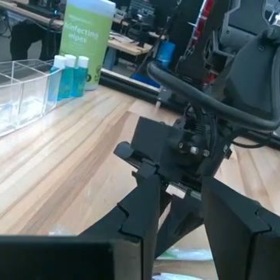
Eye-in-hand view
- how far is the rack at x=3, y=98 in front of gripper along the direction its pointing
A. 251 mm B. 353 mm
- A. 251 mm
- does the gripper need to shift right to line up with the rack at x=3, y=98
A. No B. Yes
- A. No
